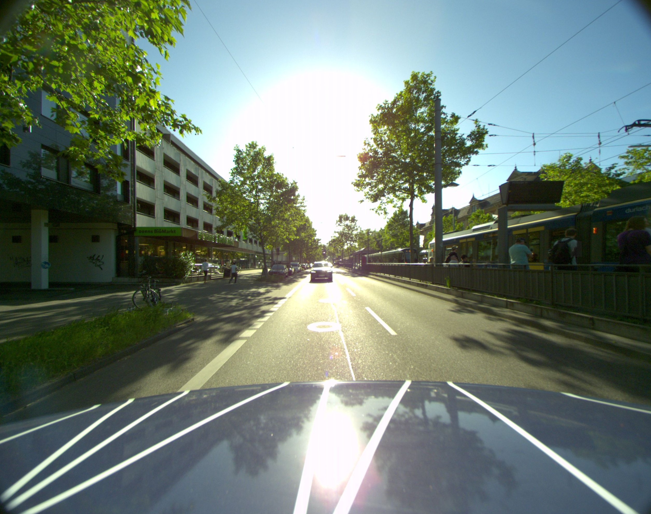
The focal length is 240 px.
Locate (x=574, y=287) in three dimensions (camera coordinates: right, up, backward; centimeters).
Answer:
(505, -62, -469)

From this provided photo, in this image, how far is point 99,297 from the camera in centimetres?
1147

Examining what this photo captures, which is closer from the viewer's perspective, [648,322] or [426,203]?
[648,322]

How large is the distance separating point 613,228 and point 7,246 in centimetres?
3204

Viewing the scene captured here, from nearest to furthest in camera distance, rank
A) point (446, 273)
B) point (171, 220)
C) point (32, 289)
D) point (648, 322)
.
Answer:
1. point (648, 322)
2. point (446, 273)
3. point (32, 289)
4. point (171, 220)

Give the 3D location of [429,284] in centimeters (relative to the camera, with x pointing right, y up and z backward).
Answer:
(495, -131, -1105)

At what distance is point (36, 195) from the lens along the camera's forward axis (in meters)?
11.4

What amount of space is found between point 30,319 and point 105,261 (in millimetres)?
11952

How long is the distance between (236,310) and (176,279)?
10654mm

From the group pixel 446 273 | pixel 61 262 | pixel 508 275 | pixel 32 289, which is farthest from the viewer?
pixel 61 262

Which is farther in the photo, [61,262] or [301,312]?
[61,262]

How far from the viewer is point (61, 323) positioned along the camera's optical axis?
21.6 feet

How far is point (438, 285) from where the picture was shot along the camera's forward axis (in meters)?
10.2

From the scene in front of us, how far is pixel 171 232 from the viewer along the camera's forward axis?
17.3m

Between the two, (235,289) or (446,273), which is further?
(235,289)

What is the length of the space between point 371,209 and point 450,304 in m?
13.0

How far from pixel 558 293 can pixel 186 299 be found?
1275 centimetres

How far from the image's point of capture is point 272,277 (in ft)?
68.8

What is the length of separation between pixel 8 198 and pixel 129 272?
24.1 feet

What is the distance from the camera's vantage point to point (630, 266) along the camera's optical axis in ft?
13.3

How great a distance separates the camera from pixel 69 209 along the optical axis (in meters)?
12.9

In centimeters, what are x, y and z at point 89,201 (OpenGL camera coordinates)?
(-1364, 316, -1395)

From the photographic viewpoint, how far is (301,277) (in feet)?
87.7
